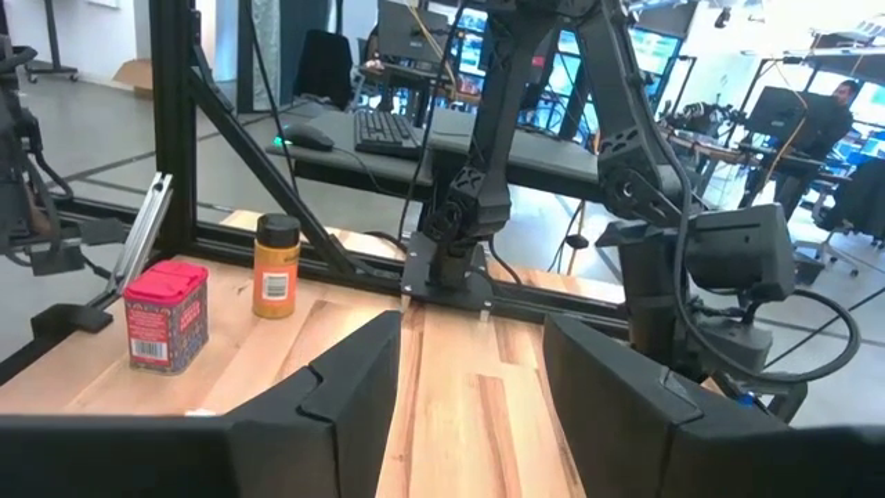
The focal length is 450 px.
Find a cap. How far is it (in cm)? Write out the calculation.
Location: (278, 234)
Edges: (256, 231), (299, 231)
Size in pixels = 299 − 256 = 43 px
Real size ≈ 4.3 cm
Distance from the camera = focal length × real size ÷ size in pixels = 450 × 4.3 ÷ 43 = 45.0 cm
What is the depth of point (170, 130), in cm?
52.2
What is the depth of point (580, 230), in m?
1.301
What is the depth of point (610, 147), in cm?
41.5
